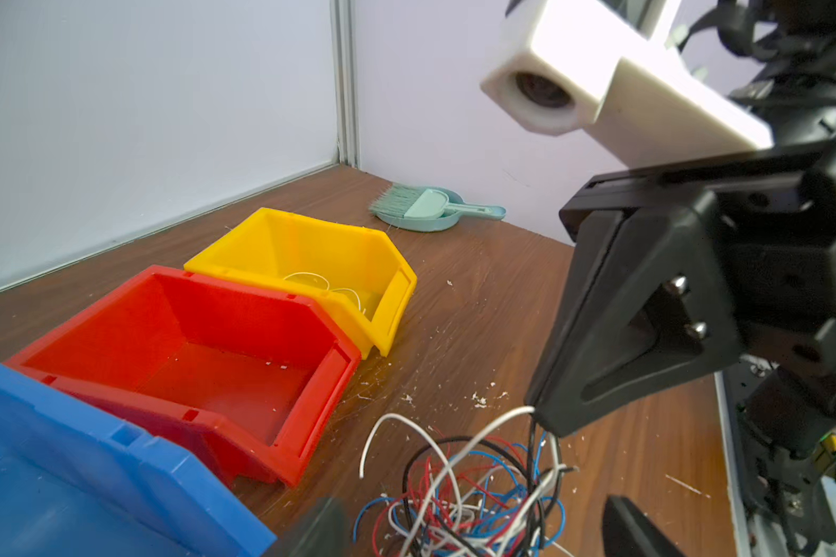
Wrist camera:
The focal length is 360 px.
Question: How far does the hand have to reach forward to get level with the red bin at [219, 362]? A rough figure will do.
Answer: 209 millimeters.

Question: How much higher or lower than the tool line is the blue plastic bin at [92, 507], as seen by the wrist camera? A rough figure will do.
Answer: 129 millimeters down.

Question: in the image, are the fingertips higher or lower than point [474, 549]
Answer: Higher.

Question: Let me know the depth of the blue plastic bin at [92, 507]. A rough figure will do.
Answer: 232 millimeters.

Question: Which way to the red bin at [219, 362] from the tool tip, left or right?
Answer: Left.

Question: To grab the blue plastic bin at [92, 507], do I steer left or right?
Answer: Left.

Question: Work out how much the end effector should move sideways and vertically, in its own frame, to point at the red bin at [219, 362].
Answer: 232 millimeters left, 109 millimeters down.

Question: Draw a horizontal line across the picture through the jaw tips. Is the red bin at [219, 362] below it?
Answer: No.

